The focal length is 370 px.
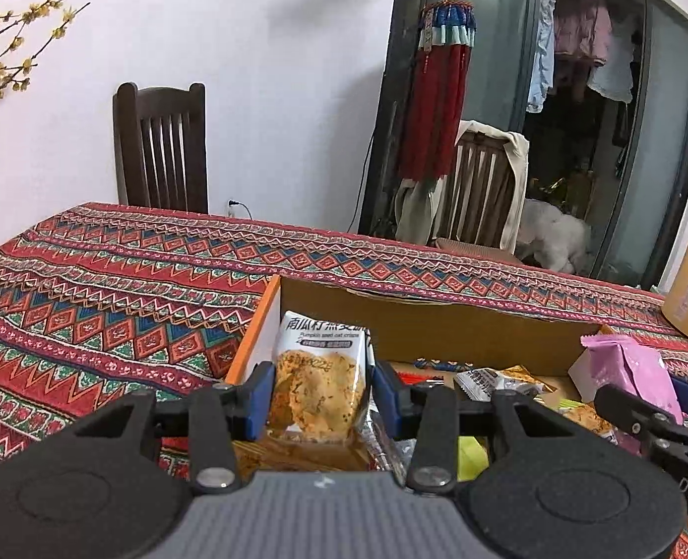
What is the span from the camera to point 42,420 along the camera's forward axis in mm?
191

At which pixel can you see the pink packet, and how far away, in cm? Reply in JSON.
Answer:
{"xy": [628, 369], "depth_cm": 15.4}

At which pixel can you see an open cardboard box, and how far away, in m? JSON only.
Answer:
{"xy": [430, 320], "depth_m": 0.311}

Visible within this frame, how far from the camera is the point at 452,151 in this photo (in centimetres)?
138.7

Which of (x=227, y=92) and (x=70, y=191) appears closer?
(x=70, y=191)

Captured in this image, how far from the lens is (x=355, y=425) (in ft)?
0.40

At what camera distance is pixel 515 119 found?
1747 millimetres

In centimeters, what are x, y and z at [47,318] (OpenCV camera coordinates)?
(-29.8, 4.0, 28.5)

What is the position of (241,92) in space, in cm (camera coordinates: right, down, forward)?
(-42.0, -78.5, 137.5)

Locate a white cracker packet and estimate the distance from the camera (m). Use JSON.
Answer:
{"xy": [318, 379], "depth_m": 0.131}

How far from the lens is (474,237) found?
5.314 ft

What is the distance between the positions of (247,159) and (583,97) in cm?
296.9

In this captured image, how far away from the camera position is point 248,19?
120.7 cm

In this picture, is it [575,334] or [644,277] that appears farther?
[644,277]

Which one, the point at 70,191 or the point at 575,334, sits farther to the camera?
the point at 70,191

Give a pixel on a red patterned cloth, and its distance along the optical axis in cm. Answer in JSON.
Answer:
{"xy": [132, 285], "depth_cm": 37.3}

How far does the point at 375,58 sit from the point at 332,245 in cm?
146.3

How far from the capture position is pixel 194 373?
276 mm

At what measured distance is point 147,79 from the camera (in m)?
0.69

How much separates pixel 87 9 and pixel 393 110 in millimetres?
1335

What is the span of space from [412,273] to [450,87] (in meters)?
1.08
